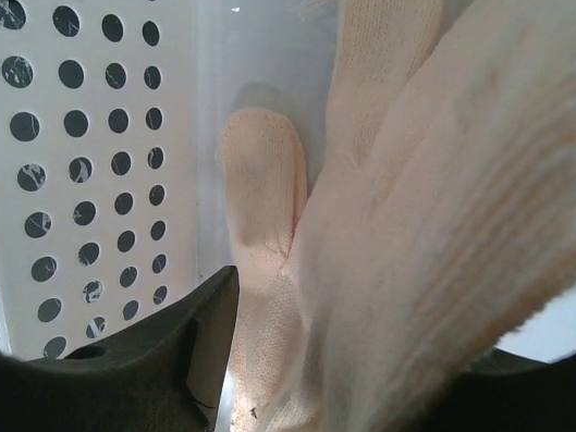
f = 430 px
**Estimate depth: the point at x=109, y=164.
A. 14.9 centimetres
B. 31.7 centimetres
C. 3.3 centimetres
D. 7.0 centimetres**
A

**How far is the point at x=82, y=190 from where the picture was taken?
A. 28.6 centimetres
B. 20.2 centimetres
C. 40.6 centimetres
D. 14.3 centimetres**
D

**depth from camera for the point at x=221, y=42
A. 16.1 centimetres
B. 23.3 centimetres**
A

